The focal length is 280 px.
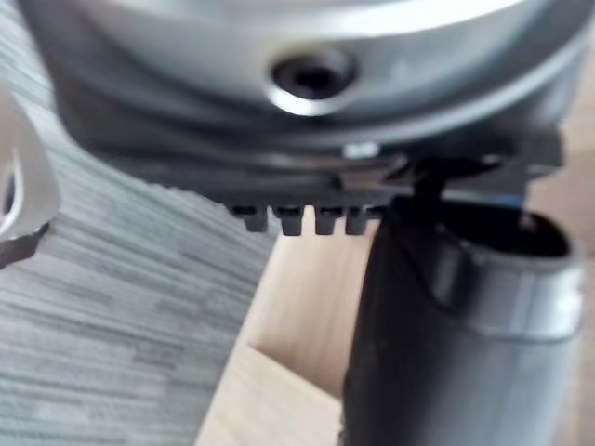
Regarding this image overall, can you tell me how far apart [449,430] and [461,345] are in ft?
0.054

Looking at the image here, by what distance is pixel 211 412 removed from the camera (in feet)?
2.086

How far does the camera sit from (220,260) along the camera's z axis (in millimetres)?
649

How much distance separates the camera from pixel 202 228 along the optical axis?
2.030ft

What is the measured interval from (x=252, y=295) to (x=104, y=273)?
310 mm

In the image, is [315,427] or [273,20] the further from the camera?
[315,427]

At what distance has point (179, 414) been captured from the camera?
0.601m

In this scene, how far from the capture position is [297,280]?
0.704 meters

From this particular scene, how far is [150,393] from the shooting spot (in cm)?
56.5

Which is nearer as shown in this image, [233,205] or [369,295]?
[369,295]

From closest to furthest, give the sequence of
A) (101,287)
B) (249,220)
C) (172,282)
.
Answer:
1. (249,220)
2. (101,287)
3. (172,282)

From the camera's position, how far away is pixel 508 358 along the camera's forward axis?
0.048 meters

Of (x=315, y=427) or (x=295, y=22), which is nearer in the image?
(x=295, y=22)

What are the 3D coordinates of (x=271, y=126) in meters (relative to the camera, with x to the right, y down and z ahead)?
(-0.007, -0.020, 0.049)

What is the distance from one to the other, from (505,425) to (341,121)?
0.062 metres

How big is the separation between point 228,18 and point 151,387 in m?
0.697

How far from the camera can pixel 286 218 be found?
0.367ft

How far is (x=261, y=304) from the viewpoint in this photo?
0.662 m

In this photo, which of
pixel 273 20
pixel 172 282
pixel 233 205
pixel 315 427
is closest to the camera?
pixel 273 20

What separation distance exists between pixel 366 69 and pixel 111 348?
65.5cm

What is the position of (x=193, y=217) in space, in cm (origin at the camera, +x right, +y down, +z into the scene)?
(-25.6, -5.0, 60.7)

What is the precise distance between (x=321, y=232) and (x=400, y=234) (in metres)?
0.071

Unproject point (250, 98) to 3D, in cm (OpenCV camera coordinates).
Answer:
(-1.0, -2.3, 4.5)
